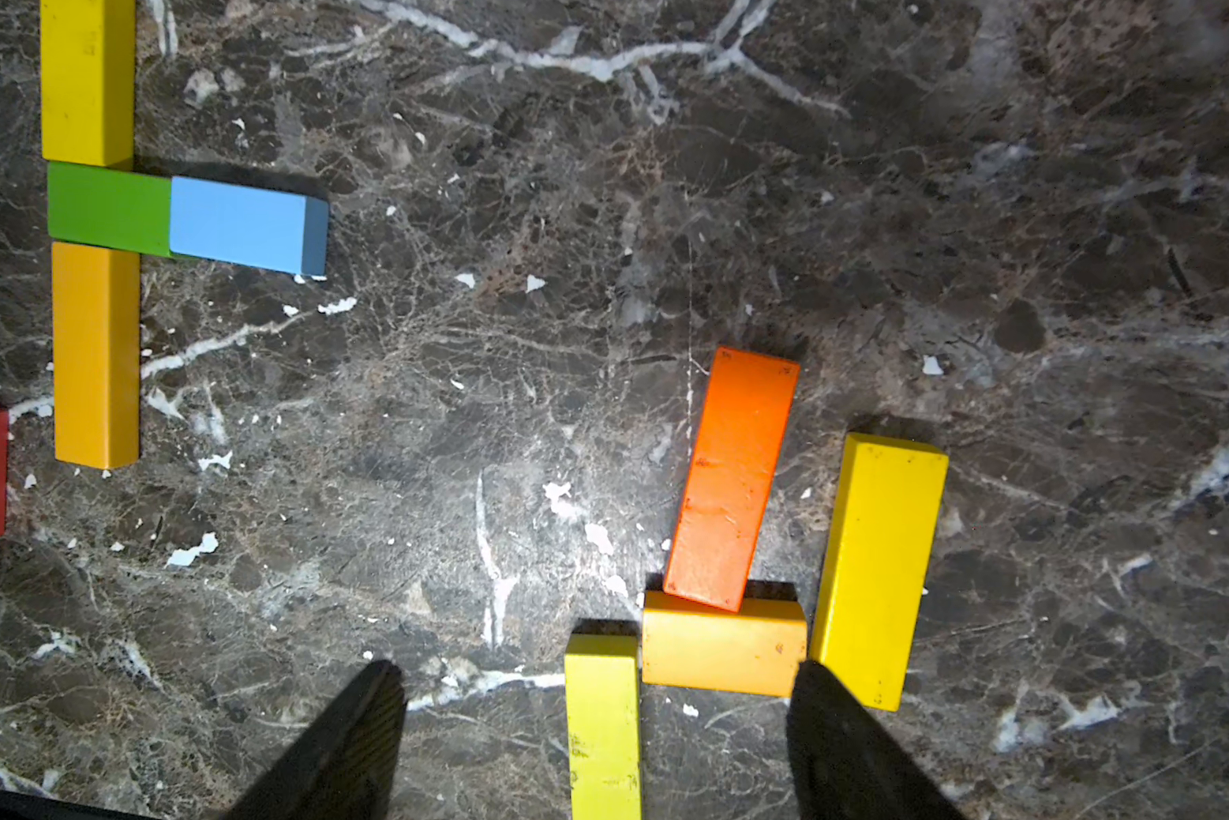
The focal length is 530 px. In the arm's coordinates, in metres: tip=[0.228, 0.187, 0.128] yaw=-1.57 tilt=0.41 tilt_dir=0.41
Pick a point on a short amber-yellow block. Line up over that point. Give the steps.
Short amber-yellow block: at (95, 275)
Where the gripper would land: (644, 483)
Offset right in the image ≈ -0.233 m
Offset up in the image ≈ 0.076 m
Image right, in the arm's axes = (cos(yaw), sin(yaw)) = (cos(-1.57), sin(-1.57)) = (0.001, -1.000)
Image up, in the arm's axes = (-sin(yaw), cos(yaw)) = (1.000, 0.001)
Move = offset right * image right + offset up * image up = -0.233 * (0.001, -1.000) + 0.076 * (1.000, 0.001) = (0.076, 0.233) m
New position = tip + move = (0.228, 0.187) + (0.076, 0.233) = (0.304, 0.420) m
Length of the move = sqrt(0.076^2 + 0.233^2) = 0.245 m
Already lined up (within 0.02 m)? 0.245 >= 0.02, so no
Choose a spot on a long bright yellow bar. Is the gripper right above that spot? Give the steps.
Long bright yellow bar: at (894, 472)
Where the gripper would land: (644, 483)
Offset right in the image ≈ 0.087 m
Offset up in the image ≈ 0.013 m
Image right, in the arm's axes = (cos(yaw), sin(yaw)) = (cos(-1.57), sin(-1.57)) = (0.001, -1.000)
Image up, in the arm's axes = (-sin(yaw), cos(yaw)) = (1.000, 0.001)
Move = offset right * image right + offset up * image up = 0.087 * (0.001, -1.000) + 0.013 * (1.000, 0.001) = (0.013, -0.087) m
New position = tip + move = (0.228, 0.187) + (0.013, -0.087) = (0.241, 0.100) m
Length of the move = sqrt(0.013^2 + (-0.087)^2) = 0.088 m
Lined up (within 0.02 m)? 0.088 >= 0.02, so no
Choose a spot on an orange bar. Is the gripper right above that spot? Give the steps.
Orange bar: at (752, 383)
Where the gripper would land: (644, 483)
Offset right in the image ≈ 0.038 m
Offset up in the image ≈ 0.040 m
Image right, in the arm's axes = (cos(yaw), sin(yaw)) = (cos(-1.57), sin(-1.57)) = (0.001, -1.000)
Image up, in the arm's axes = (-sin(yaw), cos(yaw)) = (1.000, 0.001)
Move = offset right * image right + offset up * image up = 0.038 * (0.001, -1.000) + 0.040 * (1.000, 0.001) = (0.040, -0.038) m
New position = tip + move = (0.228, 0.187) + (0.040, -0.038) = (0.268, 0.149) m
Length of the move = sqrt(0.040^2 + (-0.038)^2) = 0.055 m
Lined up (within 0.02 m)? 0.055 >= 0.02, so no
